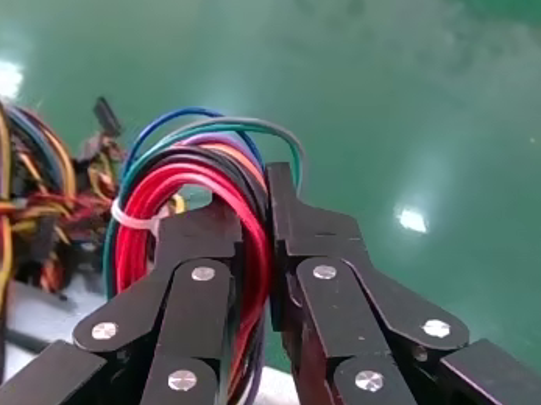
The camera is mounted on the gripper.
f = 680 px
(1) Can you tell how far pixel (198, 27) is from the camera (metres)? Roughly is fine.
Solution: 2.5 m
(2) what is distance of pixel (97, 35) to the camera
(in metres) Roughly is fine.
Solution: 2.3 m
(3) Who's farther from the camera here, pixel (229, 84) or pixel (529, 279)?
Solution: pixel (229, 84)
(4) how far is pixel (97, 35) from pixel (198, 27) in real life
(in metres) Roughly is fine.
Solution: 0.4 m
